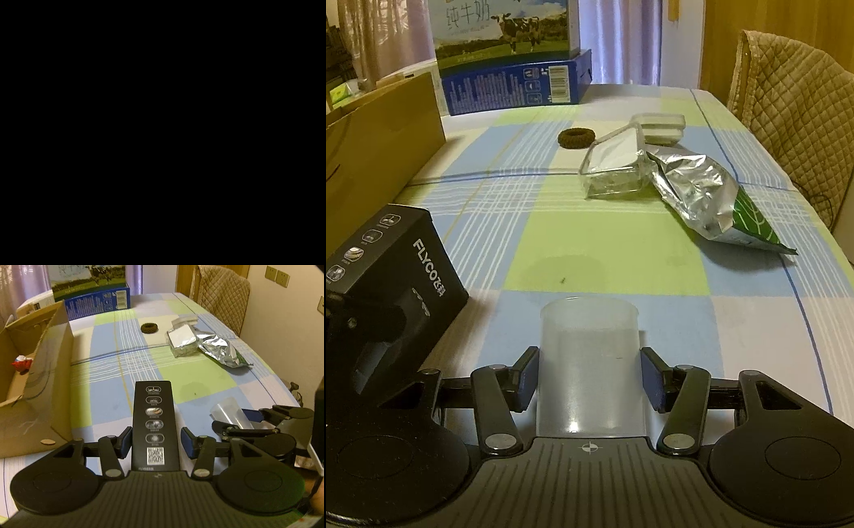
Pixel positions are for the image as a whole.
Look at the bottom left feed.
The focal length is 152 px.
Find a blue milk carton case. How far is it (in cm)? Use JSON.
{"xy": [97, 302], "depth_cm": 44.7}
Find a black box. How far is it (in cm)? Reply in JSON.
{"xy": [154, 424], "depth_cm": 14.2}
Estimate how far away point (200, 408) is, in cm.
25.7
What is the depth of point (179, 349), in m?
0.326
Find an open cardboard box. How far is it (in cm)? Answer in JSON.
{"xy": [50, 386], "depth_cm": 17.5}
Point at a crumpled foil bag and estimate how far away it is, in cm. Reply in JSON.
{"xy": [225, 350], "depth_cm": 31.8}
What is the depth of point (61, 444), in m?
0.186
